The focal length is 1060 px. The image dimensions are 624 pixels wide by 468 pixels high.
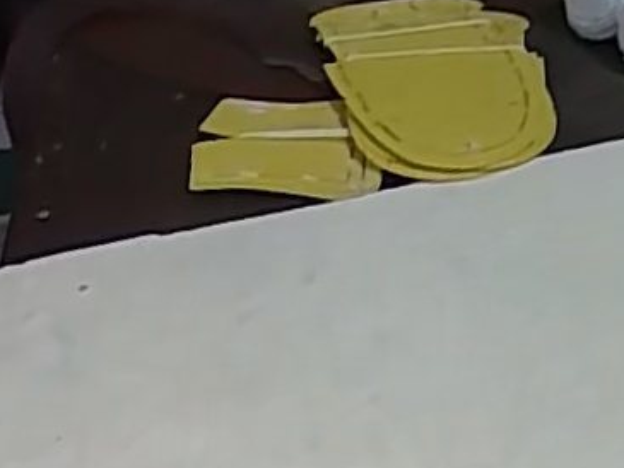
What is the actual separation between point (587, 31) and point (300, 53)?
0.501ft

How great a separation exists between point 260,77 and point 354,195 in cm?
12.4

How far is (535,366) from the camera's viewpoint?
352 mm

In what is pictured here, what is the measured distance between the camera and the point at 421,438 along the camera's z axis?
331mm

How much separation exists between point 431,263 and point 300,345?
69mm

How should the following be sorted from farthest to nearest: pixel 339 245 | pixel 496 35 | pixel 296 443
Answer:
pixel 496 35, pixel 339 245, pixel 296 443

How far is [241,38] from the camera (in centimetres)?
58.6

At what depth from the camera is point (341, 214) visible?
441 mm

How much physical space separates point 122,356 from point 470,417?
0.126 metres

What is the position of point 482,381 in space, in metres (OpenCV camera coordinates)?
(0.057, 0.049, 0.350)

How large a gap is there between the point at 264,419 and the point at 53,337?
96 millimetres

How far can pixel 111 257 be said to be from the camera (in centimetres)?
42.9

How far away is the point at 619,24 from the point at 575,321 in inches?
9.06

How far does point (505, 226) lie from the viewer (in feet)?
1.393

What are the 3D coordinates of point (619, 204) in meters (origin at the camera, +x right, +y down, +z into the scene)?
(0.126, -0.012, 0.431)

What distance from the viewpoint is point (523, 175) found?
1.483 ft

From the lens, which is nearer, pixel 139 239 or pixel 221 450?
pixel 221 450

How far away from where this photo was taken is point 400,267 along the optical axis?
405mm

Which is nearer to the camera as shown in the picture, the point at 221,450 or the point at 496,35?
the point at 221,450

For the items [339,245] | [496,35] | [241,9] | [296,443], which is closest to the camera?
[296,443]

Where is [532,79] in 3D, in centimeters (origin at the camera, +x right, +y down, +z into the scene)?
(10.7, -7.5, 51.4)

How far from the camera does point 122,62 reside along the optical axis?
60.2 centimetres

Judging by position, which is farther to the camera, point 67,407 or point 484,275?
point 484,275
